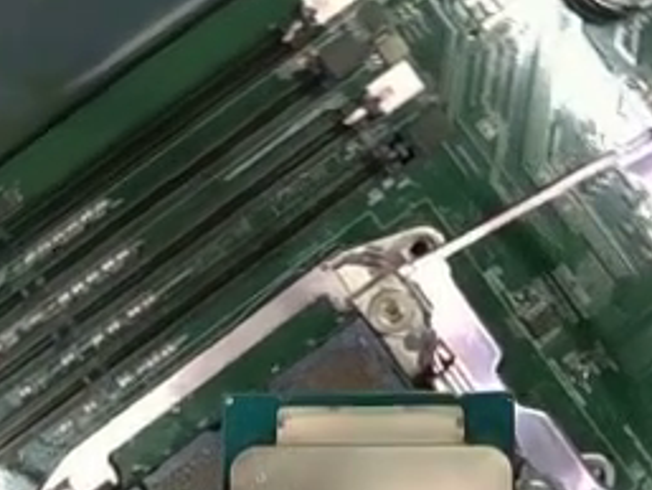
The z-distance from the camera to pixel 645,316 is 20.5 centimetres.
Measured from the camera, pixel 632,85 is 20.2 centimetres away.
Along the camera's viewing axis, pixel 468,470 is 15.4 centimetres out.
The distance from pixel 272,6 to pixel 16,323 is 8.0 centimetres.
From the lens, pixel 587,6 is about 19.7 centimetres away.
Along the camera's viewing axis, pixel 44,412 is 19.8 centimetres out.
The z-distance from the camera to pixel 272,6 is 19.6 centimetres.
Measured point to point, pixel 645,316 and pixel 468,470 are 6.9 centimetres apart.
